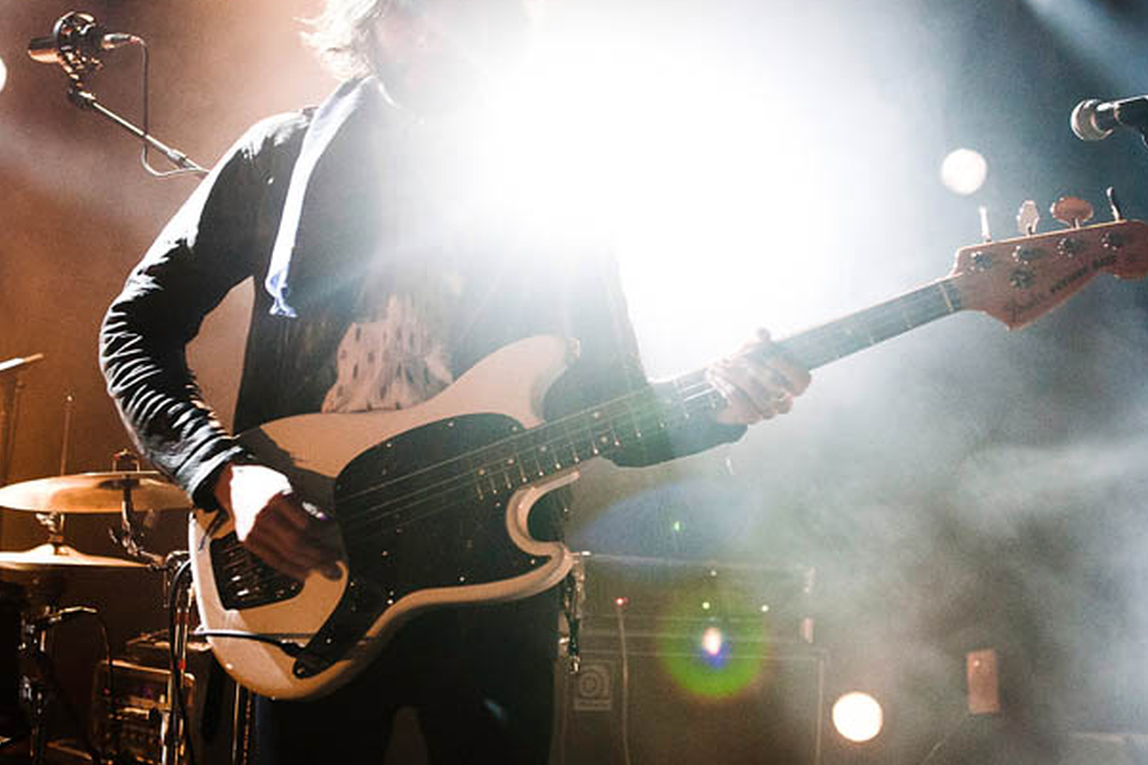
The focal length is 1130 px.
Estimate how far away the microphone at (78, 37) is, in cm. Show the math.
Opposite edges: (27, 53), (143, 44)
Real size across the line of sight ≈ 33.1 cm
Size in the image = √((143 − 27)² + (53 − 44)²) = 116 px
Depth = focal length × real size ÷ size in the image = 1130 × 33.1 ÷ 116 = 322.4 cm
